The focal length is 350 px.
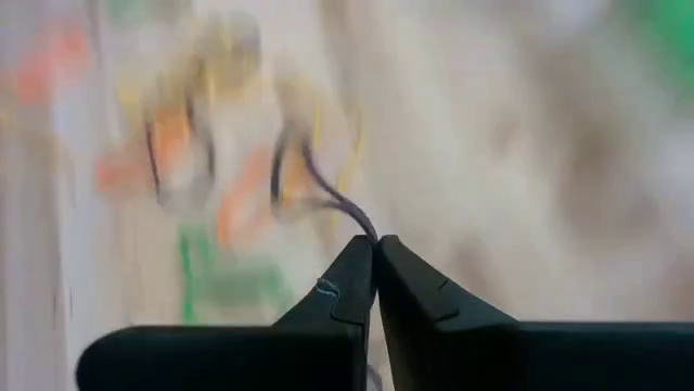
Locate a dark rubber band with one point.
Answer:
(325, 185)

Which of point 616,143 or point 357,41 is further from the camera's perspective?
point 357,41

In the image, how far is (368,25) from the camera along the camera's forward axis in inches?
9.80

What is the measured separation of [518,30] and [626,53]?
6.3 cm

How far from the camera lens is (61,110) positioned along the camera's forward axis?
279 mm

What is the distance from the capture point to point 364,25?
0.250 m

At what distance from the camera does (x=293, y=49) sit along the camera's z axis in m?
0.255

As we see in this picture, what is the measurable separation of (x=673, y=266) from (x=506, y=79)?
0.439ft

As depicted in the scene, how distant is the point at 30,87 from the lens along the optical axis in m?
0.291

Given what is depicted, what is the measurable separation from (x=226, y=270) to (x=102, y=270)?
9.1cm

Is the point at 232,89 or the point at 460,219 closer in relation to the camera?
the point at 460,219

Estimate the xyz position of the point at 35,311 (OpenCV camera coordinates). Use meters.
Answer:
(-0.210, 0.081, 0.236)

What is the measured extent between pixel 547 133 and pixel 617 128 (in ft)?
0.125

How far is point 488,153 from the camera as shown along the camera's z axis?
211 millimetres

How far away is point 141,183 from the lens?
24.8cm

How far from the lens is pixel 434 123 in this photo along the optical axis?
0.727 ft

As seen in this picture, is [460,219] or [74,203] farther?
[74,203]

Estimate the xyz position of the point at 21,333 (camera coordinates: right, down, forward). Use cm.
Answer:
(-21.6, 9.5, 23.4)
